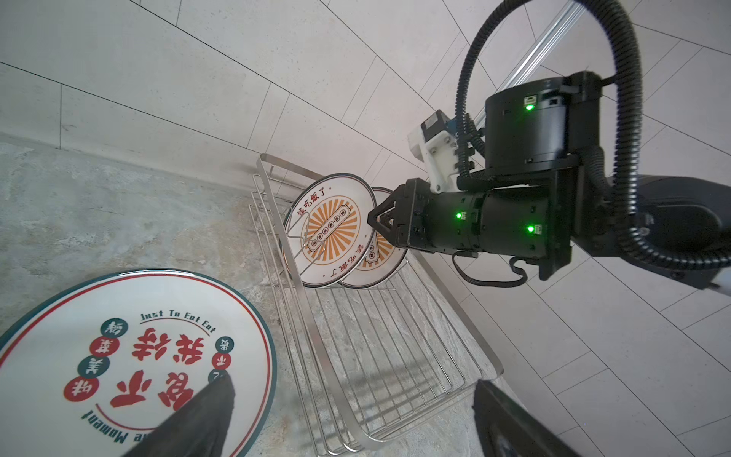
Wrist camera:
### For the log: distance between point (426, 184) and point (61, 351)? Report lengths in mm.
Approx. 344 millimeters

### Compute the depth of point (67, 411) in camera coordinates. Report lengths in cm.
Approx. 18.0 centimeters

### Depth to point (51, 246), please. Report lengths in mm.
Approx. 259 millimeters

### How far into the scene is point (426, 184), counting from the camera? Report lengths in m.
Approx. 0.273 meters

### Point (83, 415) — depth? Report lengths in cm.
Approx. 18.4 centimeters

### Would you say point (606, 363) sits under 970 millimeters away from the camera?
Yep

